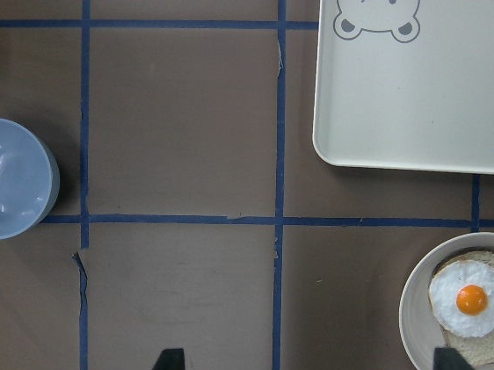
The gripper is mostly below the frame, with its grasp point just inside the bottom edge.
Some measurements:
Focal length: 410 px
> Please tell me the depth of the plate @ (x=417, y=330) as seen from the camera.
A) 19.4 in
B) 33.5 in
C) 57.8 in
A
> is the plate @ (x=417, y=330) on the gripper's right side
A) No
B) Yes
B
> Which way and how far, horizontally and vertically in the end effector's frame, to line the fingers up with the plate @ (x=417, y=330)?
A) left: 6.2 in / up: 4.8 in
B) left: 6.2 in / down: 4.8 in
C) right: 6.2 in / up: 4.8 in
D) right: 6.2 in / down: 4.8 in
D
